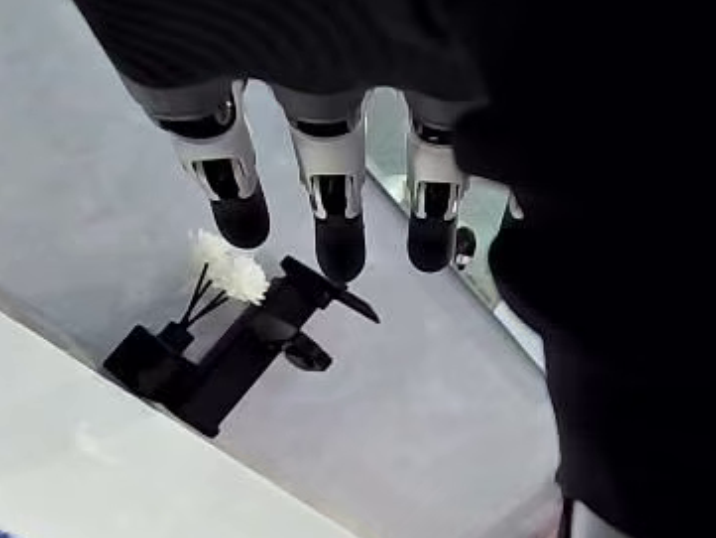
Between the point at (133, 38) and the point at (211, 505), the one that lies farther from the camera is the point at (211, 505).
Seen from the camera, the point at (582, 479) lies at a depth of 0.067 m.
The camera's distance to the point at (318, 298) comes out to 0.543 m.
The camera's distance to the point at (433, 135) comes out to 0.162 m.
